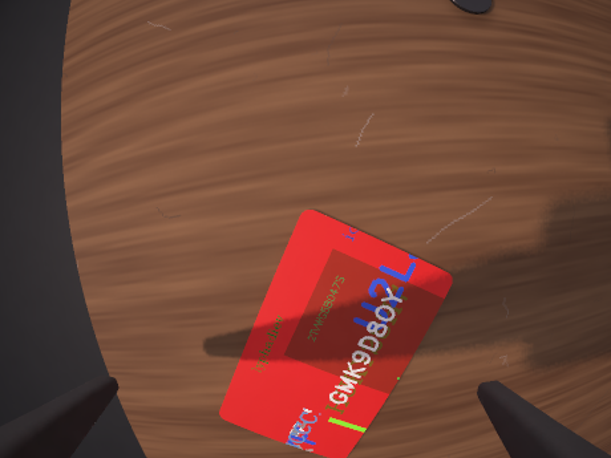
### Q: distance between the surface at <590, 183> and the card at <332, 336> (cm)? Format: JSON
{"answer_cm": 11.6}

### Q: distance between the surface at <440, 134> and the surface at <60, 324> (cm)? Format: JSON
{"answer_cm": 153.2}

### Q: distance between the surface at <13, 287> and the surface at <361, 170> (cm)? Format: JSON
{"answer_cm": 172.7}

### Q: distance between the surface at <326, 128> and the surface at <88, 0> (cm)? Format: JSON
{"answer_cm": 12.3}

### Camera distance of the card at <332, 336> (cm)? Format: JSON
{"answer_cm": 10.1}

### Is it the case that the surface at <440, 134> lies farther from the camera than the surface at <13, 287>? Format: JSON
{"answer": false}

### Is it the surface at <60, 324> or the surface at <590, 183> that's farther from the camera? Format: JSON
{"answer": "surface at <60, 324>"}

